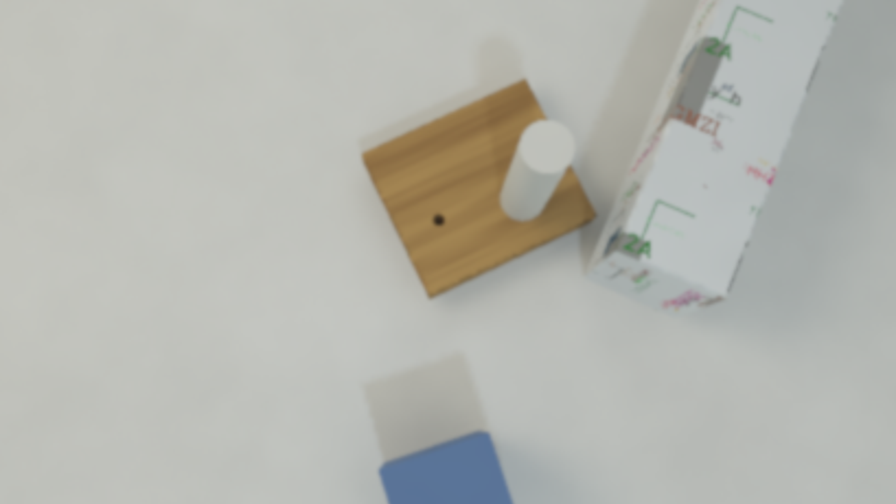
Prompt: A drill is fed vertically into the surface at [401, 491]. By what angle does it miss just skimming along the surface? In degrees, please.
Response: 90

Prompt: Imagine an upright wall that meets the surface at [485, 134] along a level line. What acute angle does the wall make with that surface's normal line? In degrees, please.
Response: 0

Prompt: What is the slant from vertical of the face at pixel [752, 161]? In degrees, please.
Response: 90

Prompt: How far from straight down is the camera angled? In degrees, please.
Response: 10

